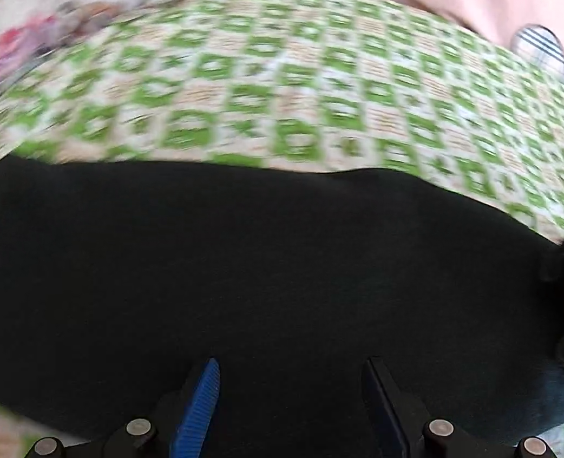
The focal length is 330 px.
(1) Depth reading at the spot at pixel (19, 247)?
(a) 47 millimeters
(b) 92 millimeters
(c) 66 millimeters
(d) 129 millimeters
Solution: d
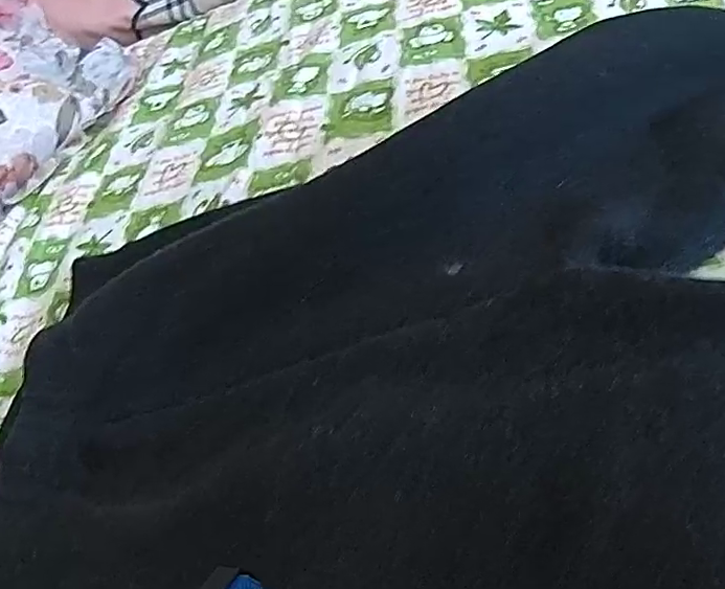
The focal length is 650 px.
(2) Depth reading at the spot at pixel (47, 92)?
(a) 235 millimeters
(b) 488 millimeters
Solution: b
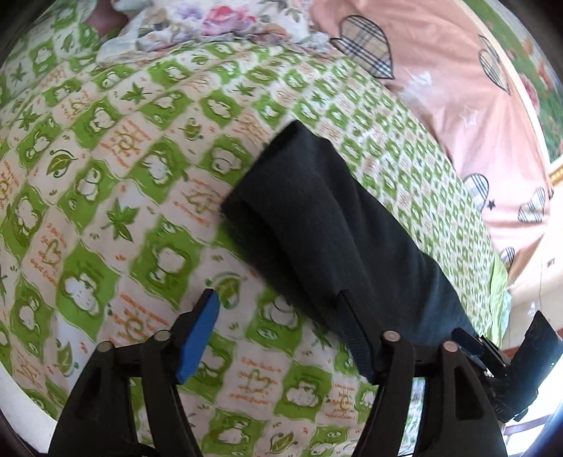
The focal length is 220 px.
(3) Depth reading at the spot at pixel (96, 233)?
(a) 99 millimeters
(b) 50 millimeters
Solution: a
